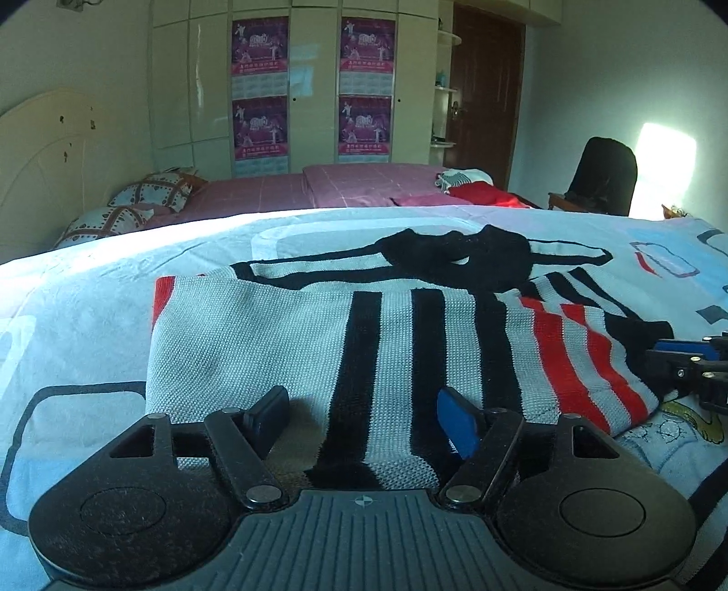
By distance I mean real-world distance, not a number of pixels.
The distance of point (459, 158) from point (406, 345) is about 11.2 ft.
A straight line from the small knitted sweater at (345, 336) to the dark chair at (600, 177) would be 9.5 ft long.
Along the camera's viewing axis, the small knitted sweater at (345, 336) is 0.6 ft out.
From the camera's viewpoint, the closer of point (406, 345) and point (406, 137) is point (406, 345).
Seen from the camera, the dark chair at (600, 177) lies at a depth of 6.8 ft.
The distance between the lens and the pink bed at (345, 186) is 4.5 ft.
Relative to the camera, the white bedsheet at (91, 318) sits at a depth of 0.6 ft.
